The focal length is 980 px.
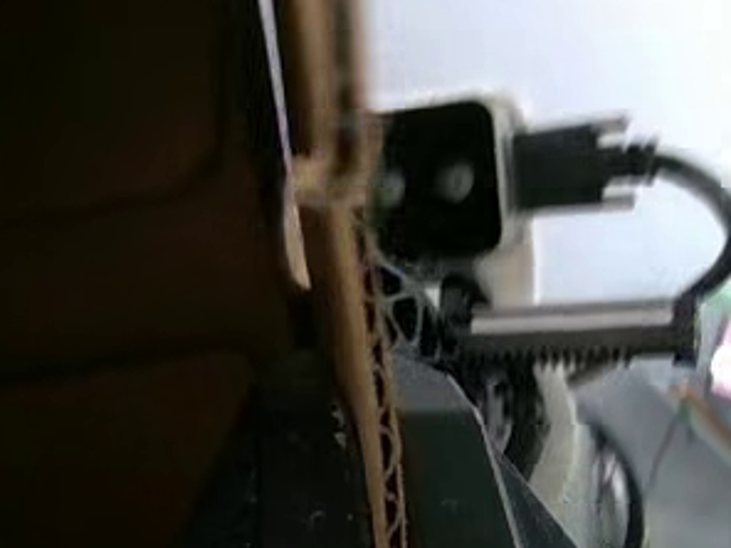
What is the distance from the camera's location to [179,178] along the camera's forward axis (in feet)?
0.416

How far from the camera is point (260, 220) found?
0.431 ft

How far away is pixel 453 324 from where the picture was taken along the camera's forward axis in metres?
0.198

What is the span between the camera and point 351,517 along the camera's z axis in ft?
0.219

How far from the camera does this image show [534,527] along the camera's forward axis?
0.236ft

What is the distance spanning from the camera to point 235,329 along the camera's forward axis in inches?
5.53

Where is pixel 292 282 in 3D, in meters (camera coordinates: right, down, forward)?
(-0.011, 0.001, 0.137)

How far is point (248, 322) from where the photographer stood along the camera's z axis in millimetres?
140

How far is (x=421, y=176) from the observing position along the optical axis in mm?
229

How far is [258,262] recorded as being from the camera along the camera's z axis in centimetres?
13.5

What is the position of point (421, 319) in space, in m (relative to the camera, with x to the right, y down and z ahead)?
(0.010, 0.009, 0.196)

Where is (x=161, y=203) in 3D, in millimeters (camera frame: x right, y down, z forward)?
(-27, -9, 128)
